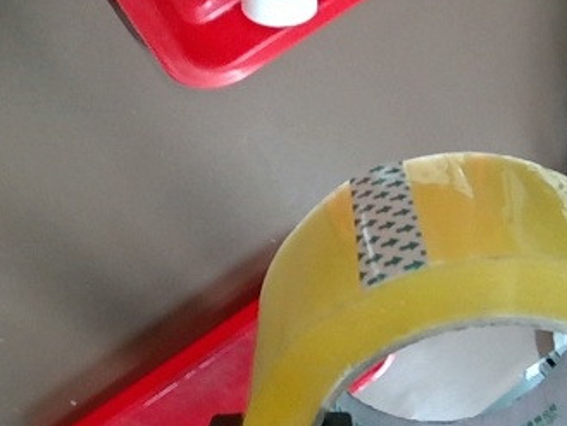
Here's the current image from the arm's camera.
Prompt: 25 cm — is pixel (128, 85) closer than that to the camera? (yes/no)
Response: No

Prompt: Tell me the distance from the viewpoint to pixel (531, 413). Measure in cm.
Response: Pixel (531, 413) sits about 19.8 cm away.

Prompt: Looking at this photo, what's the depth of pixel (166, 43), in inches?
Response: 13.1 in from the camera.

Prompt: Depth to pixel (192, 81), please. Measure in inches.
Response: Approximately 14.2 in.

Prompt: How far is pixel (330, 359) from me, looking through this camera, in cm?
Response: It's 13.5 cm away.

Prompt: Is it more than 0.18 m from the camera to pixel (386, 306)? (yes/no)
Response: No

